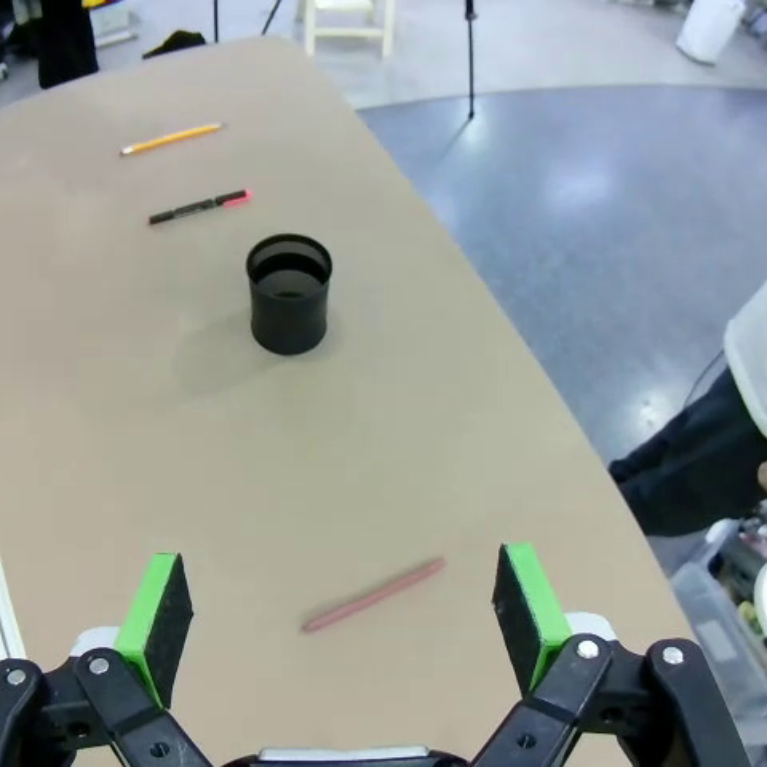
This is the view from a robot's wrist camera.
Edge to edge, the pen holder spans 2.8 inches.
From one end to the other, the pen holder is roughly 4.9 inches.
The pen holder at (288,264) and the yellow pencil at (213,127) are 14.1 inches apart.
